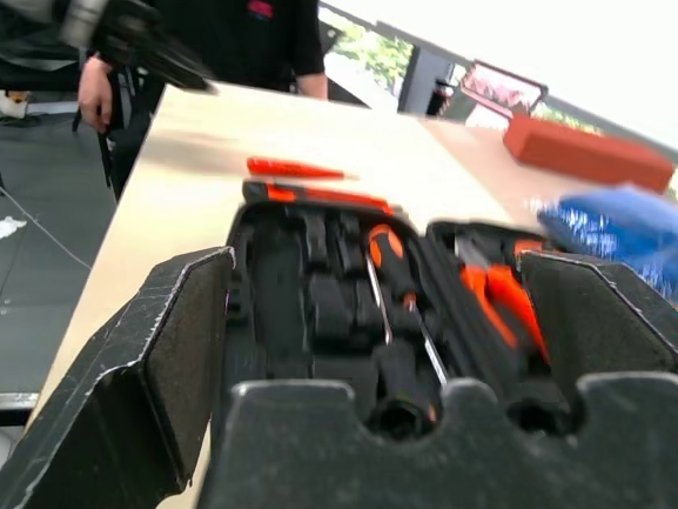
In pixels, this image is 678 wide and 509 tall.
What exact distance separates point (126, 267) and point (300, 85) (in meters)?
0.94

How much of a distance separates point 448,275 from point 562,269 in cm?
24.5

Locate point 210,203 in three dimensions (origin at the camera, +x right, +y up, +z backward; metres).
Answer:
(-0.109, 0.043, -0.398)

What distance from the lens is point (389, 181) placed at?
52.9 centimetres

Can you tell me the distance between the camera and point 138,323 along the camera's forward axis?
0.06 meters

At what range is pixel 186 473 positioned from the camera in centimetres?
7.0

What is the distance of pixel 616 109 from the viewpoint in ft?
2.90

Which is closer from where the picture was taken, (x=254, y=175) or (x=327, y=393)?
(x=327, y=393)

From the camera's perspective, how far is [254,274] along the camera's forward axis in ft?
1.02

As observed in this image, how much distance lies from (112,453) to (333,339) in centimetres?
21.2

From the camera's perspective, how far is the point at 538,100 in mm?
928

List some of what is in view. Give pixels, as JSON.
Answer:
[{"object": "person", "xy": [248, 29]}]

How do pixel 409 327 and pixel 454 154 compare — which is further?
pixel 454 154

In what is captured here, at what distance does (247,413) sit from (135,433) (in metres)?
0.02

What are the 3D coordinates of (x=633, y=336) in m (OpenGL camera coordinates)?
(0.042, -0.012, -0.064)

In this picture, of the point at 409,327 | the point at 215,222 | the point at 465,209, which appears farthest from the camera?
the point at 465,209

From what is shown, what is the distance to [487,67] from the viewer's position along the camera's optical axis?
40.32 inches

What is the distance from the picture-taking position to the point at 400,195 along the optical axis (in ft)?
1.65
